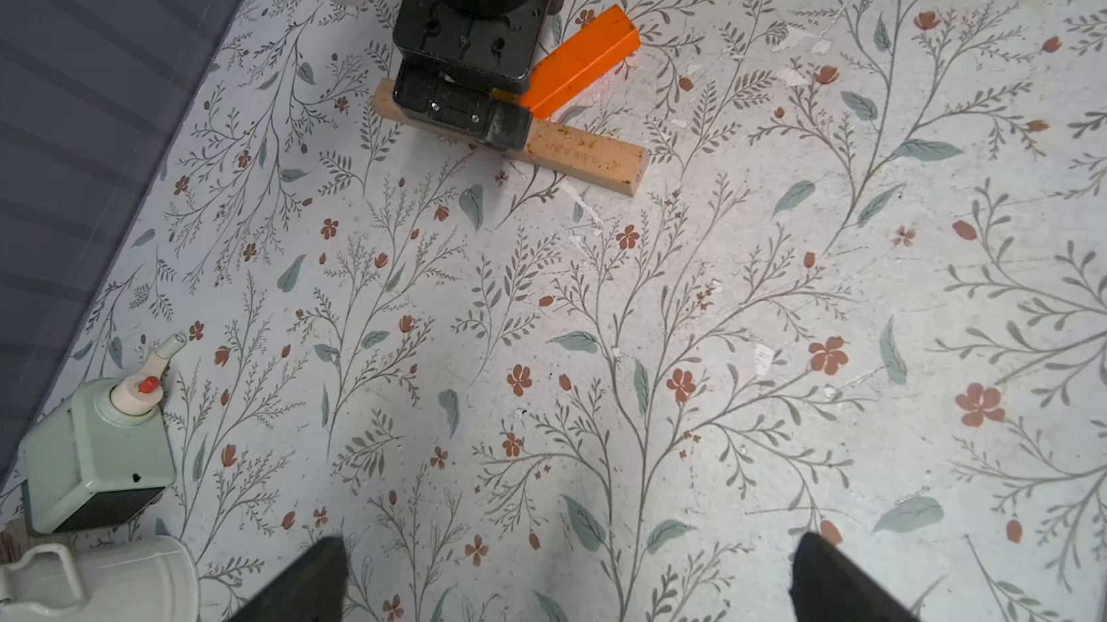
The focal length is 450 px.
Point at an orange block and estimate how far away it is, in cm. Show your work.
Pixel: (595, 49)
Opposite edges: (561, 44), (591, 83)
Apparent span = √((591 - 561)² + (83 - 44)²) = 49 px
True span ≈ 3.3 cm
Depth = focal length · true span / apparent span = 450 · 3.3 / 49 = 30.3 cm
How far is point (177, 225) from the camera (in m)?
0.41
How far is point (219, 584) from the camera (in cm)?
30.3
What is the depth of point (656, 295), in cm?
26.1
